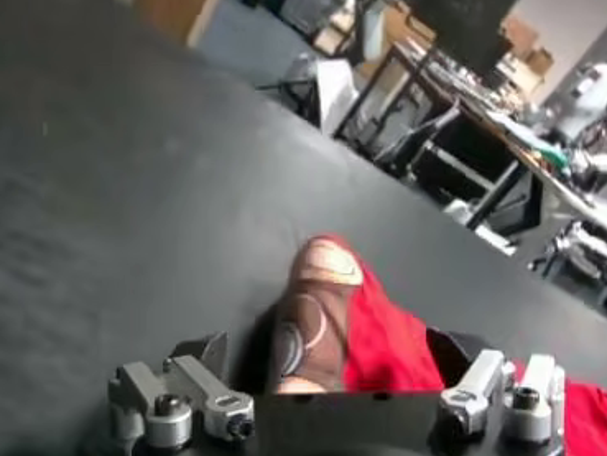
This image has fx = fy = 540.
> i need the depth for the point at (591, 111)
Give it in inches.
103.7 inches
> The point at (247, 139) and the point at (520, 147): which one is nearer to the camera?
the point at (247, 139)
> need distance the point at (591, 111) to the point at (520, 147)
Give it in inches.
43.9 inches
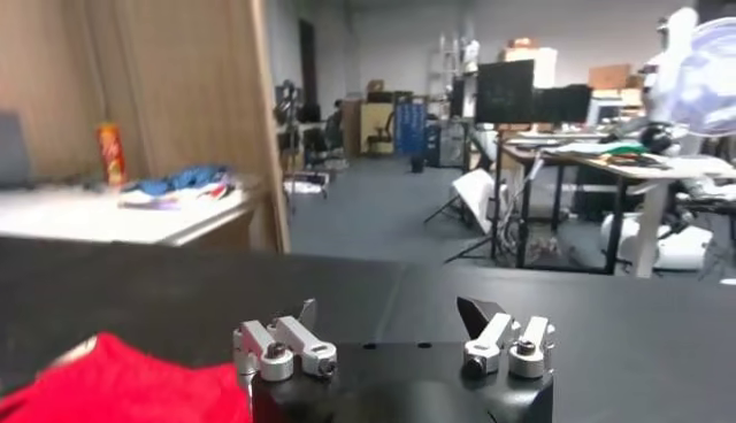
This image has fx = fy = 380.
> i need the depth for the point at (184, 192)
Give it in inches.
38.7 inches
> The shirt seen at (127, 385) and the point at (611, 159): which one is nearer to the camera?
the shirt seen at (127, 385)
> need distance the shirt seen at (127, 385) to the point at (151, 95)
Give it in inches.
54.7 inches
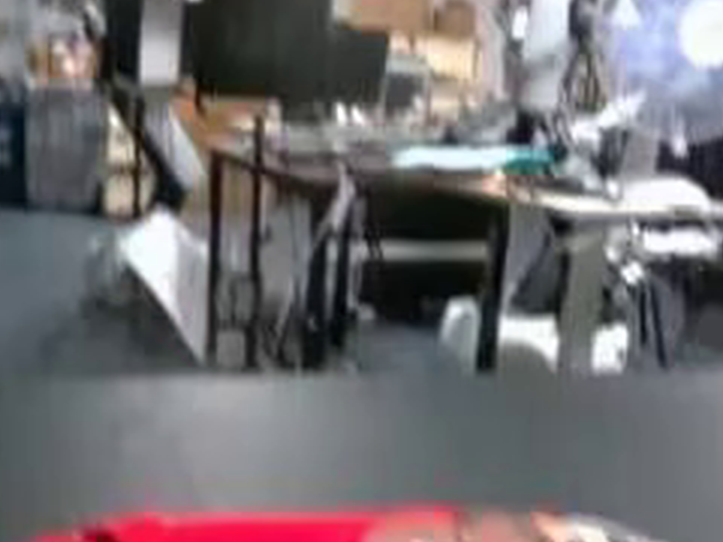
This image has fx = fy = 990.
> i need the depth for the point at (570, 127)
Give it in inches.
112.5 inches
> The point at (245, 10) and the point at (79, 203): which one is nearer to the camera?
the point at (245, 10)
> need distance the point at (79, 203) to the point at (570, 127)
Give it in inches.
155.7 inches
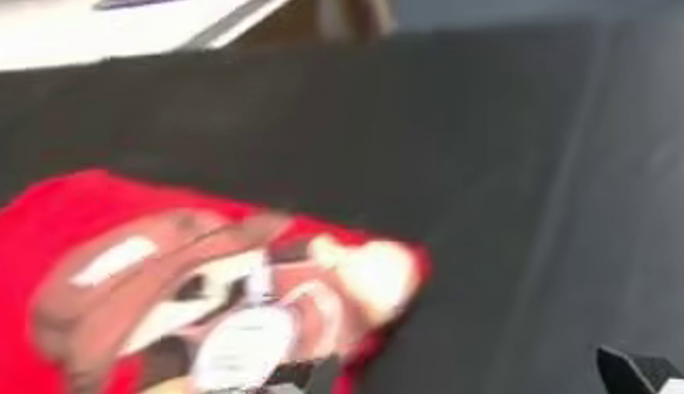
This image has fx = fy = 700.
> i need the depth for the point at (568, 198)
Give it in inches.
16.3 inches
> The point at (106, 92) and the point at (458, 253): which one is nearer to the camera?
the point at (458, 253)
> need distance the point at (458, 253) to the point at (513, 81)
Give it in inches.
10.0 inches
